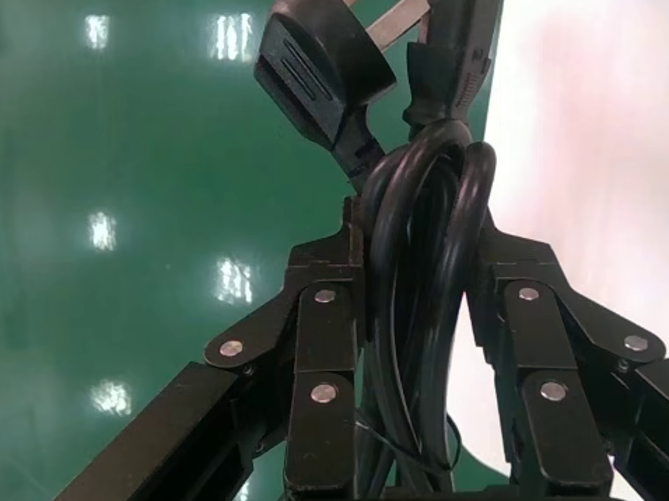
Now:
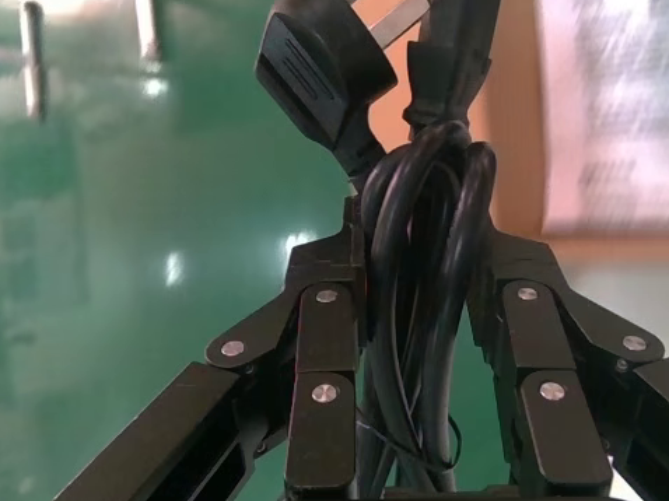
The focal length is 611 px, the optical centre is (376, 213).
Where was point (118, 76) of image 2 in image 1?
out of view
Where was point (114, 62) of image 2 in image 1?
out of view
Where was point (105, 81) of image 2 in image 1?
out of view
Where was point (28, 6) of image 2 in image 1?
out of view
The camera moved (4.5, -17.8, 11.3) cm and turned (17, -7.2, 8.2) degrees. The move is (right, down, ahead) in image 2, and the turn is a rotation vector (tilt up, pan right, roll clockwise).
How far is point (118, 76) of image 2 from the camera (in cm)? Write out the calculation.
In image 1: out of view, so can't triangulate
Estimated depth ≈ 214.3 cm
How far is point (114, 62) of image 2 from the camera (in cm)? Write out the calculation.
In image 1: out of view, so can't triangulate
Estimated depth ≈ 215.5 cm
